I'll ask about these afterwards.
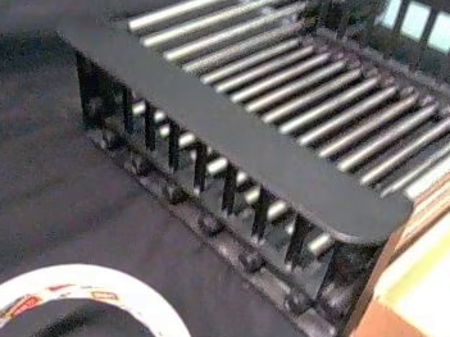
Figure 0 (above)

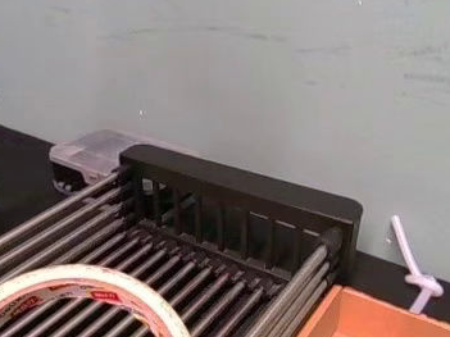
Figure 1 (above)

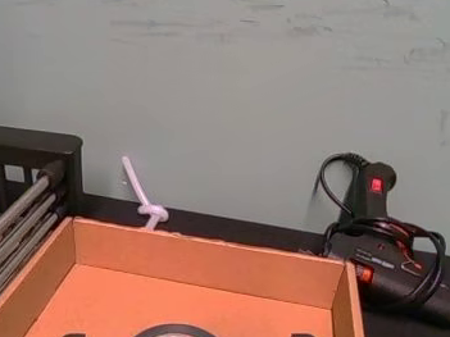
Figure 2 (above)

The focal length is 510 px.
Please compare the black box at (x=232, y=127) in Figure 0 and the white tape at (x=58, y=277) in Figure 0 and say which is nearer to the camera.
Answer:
The white tape
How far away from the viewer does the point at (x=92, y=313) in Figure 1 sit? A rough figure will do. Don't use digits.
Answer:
Fifteen inches
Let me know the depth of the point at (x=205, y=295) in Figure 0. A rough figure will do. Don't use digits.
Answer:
Ten inches
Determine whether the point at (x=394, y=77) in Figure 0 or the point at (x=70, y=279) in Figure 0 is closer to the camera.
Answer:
The point at (x=70, y=279) in Figure 0
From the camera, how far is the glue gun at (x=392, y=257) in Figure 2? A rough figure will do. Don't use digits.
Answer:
Fourteen inches
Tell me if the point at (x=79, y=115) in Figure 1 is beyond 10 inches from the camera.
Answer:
Yep
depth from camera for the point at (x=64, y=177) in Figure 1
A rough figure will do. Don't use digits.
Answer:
Twenty-two inches
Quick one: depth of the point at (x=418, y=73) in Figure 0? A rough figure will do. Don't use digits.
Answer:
Sixteen inches
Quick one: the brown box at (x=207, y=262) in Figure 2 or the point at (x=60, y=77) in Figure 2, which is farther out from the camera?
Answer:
The point at (x=60, y=77) in Figure 2
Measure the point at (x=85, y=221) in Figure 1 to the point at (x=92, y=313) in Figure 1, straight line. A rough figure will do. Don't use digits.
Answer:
Three inches
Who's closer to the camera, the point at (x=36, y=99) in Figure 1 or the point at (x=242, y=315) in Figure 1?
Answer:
The point at (x=242, y=315) in Figure 1
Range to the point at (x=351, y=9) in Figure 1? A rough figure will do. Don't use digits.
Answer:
Sixteen inches
